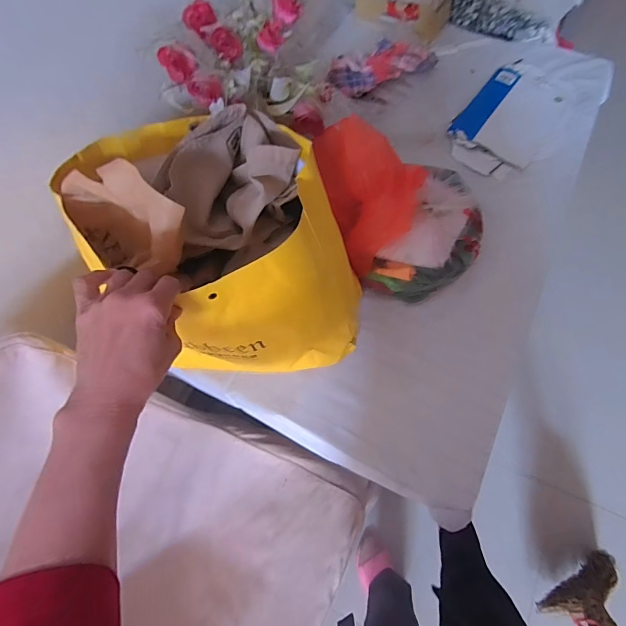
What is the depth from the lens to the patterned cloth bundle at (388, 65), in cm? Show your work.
Edge pixels: (332, 87), (425, 48)
Actual span parallel to the image plane ≈ 25.4 cm
Apparent span = √((425 - 332)² + (87 - 48)²) = 101 px
Focal length ≈ 380 px
Depth = focal length · actual span / apparent span = 380 · 25.4 / 101 = 95.6 cm
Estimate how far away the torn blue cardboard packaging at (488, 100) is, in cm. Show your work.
Edge pixels: (508, 67), (455, 135)
Actual span parallel to the image plane ≈ 21.2 cm
Apparent span = √((508 - 455)² + (135 - 67)²) = 86 px
Depth = focal length · actual span / apparent span = 380 · 21.2 / 86 = 93.7 cm
